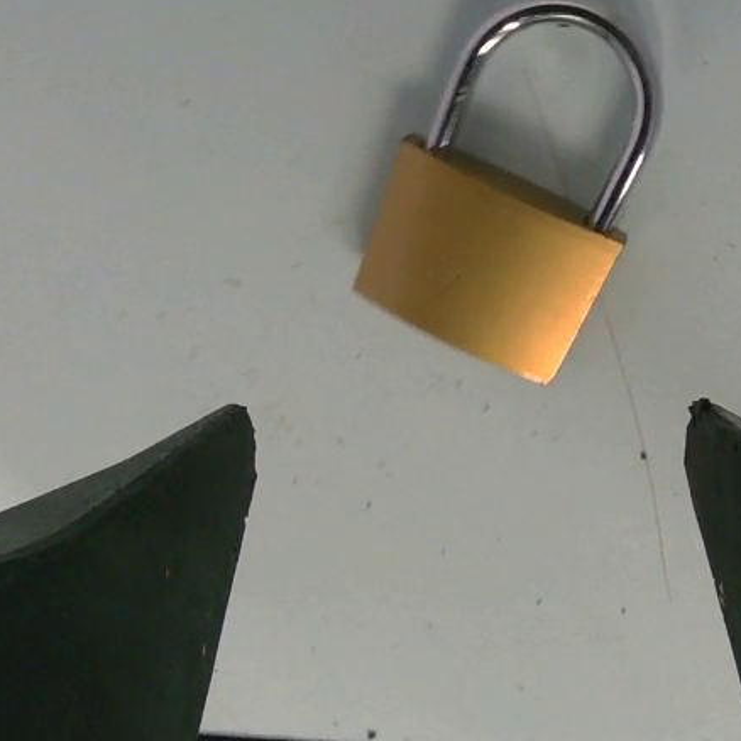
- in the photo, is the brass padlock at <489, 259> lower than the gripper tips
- No.
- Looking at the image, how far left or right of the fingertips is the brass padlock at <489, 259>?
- 0.5 cm right or so.
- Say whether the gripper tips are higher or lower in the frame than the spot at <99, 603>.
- The gripper tips are higher in the frame.
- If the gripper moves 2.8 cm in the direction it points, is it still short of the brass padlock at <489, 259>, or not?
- Yes
